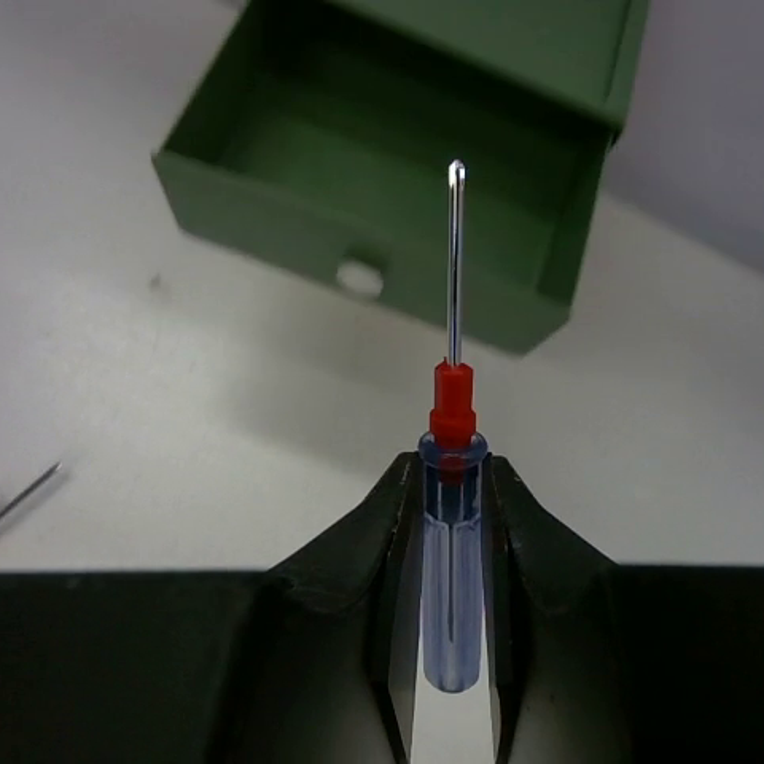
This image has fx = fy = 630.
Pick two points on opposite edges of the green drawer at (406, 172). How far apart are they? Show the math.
Real size ≈ 18.5 cm
Edge pixels: (194, 93), (584, 240)
Size in the image = √((584 - 194)² + (240 - 93)²) = 417 px
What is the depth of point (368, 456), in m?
0.42
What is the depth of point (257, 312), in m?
0.43
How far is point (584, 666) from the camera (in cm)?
3.9
